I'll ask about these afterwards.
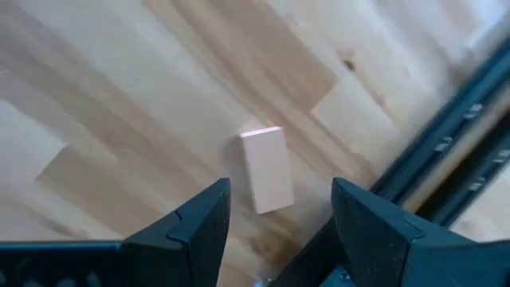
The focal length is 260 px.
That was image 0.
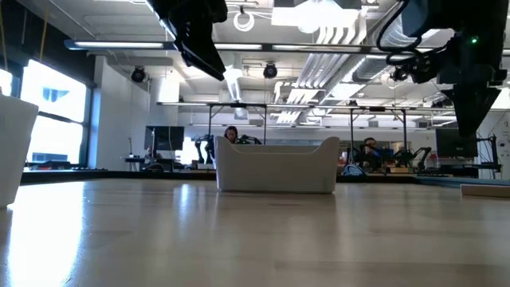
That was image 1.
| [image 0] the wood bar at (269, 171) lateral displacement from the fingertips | left by 4 mm |
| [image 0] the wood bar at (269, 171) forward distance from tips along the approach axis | 78 mm |
